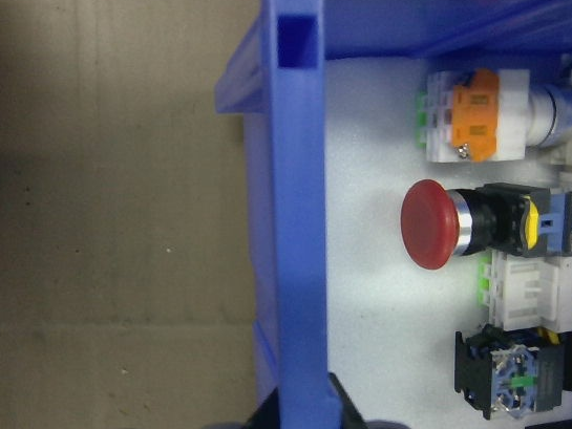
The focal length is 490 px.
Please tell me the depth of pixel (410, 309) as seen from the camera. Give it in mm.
268
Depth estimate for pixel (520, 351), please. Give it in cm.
24
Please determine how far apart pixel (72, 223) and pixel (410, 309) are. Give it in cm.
19
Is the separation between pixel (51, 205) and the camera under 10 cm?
no
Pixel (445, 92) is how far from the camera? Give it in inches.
9
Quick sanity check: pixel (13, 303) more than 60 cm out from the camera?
no
